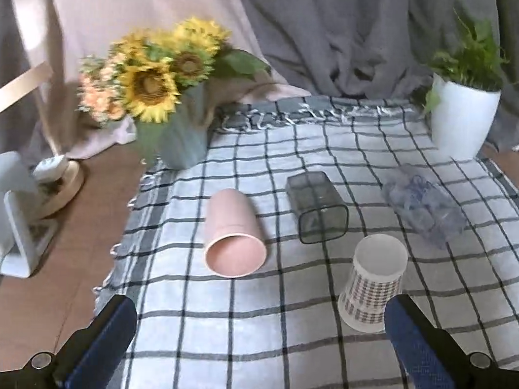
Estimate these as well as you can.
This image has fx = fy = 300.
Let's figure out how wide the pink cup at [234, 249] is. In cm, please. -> About 6.6 centimeters across.
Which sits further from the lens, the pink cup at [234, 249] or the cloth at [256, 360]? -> Looks like the pink cup.
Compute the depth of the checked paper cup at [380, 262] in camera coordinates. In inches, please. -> Approximately 10.1 inches.
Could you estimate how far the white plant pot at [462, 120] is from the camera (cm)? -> Approximately 43.5 centimeters.
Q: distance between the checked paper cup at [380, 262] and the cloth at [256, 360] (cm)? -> That's roughly 16.1 centimeters.
